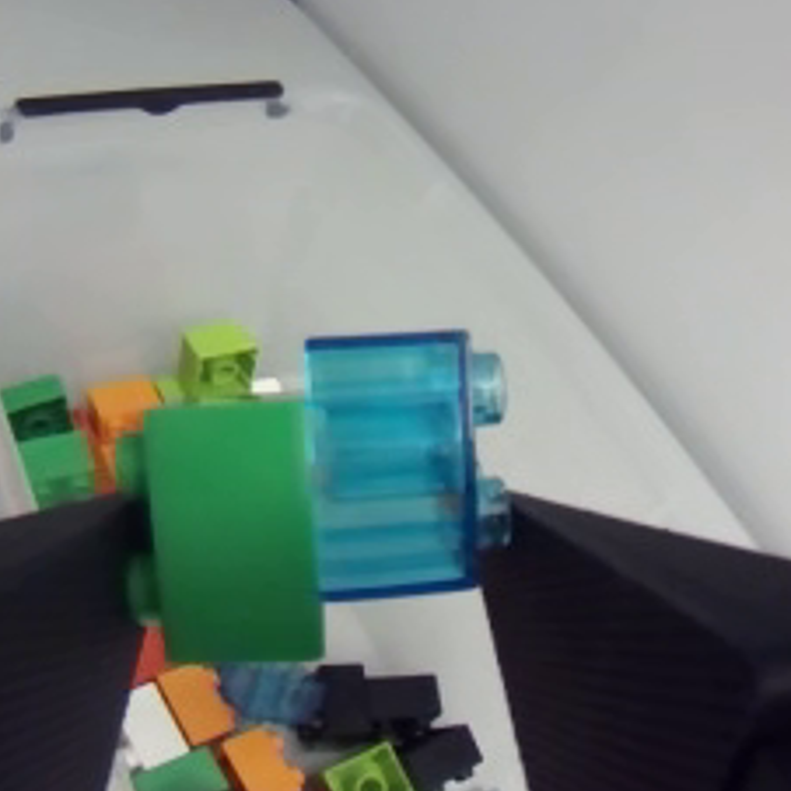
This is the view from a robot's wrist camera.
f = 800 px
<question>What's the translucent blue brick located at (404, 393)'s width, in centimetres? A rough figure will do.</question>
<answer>2 cm</answer>
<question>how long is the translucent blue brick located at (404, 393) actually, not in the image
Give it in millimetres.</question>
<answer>36 mm</answer>
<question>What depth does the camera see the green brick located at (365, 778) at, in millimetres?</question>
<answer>277 mm</answer>
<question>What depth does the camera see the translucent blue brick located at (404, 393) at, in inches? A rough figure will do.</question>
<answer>4 in</answer>
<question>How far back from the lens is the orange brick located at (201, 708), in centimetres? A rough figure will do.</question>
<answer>27 cm</answer>
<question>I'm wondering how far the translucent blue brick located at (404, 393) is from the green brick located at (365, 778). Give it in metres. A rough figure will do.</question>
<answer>0.25 m</answer>
